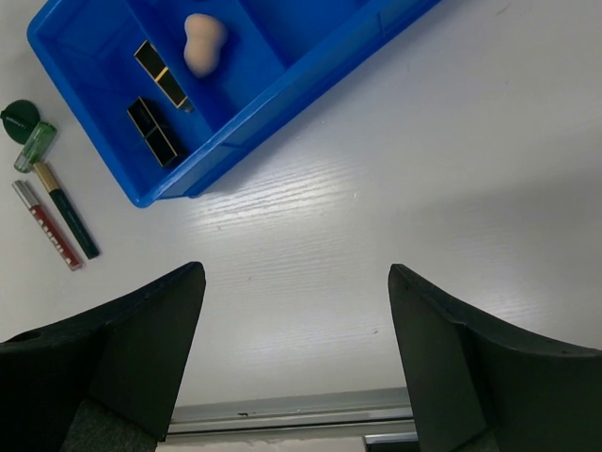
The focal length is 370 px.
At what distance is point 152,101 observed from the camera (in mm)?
383

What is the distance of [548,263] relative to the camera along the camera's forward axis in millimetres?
320

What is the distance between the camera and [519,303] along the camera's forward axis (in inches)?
12.98

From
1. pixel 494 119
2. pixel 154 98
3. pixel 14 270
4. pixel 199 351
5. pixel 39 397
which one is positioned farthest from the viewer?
pixel 14 270

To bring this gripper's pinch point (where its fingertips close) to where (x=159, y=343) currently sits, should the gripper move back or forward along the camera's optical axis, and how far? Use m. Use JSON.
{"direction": "back", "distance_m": 0.043}

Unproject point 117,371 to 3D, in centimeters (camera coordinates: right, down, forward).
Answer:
(-4.4, 3.4, 8.4)

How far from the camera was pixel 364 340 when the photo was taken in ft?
1.216

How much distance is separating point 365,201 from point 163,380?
0.890ft

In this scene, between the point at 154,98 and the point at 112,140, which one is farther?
the point at 154,98

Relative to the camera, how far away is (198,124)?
0.380 m

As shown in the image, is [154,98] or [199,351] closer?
[154,98]

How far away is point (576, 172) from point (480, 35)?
142 millimetres

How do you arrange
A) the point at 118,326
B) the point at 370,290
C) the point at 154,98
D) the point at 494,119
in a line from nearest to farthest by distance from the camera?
the point at 118,326 < the point at 494,119 < the point at 370,290 < the point at 154,98

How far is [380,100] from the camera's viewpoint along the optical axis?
33.9 centimetres

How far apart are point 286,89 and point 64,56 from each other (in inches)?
8.96

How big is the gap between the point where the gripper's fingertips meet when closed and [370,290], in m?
0.229

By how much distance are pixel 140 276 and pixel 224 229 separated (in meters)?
0.125

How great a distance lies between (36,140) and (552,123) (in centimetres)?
53.8

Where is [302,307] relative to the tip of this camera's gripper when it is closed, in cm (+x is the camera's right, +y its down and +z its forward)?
(-0.1, 6.8, 23.4)

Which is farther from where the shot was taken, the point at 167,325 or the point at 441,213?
the point at 441,213

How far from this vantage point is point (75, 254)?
448mm

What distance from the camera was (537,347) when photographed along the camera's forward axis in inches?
2.61

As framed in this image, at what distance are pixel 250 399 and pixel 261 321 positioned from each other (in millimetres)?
95

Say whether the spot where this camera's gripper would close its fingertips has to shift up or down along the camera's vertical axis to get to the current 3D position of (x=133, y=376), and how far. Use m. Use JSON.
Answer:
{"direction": "down", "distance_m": 0.019}

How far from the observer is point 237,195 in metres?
0.386

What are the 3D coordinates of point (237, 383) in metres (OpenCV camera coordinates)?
(-0.081, 0.181, 0.415)

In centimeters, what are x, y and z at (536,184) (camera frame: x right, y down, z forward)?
(19.6, -3.4, 31.5)
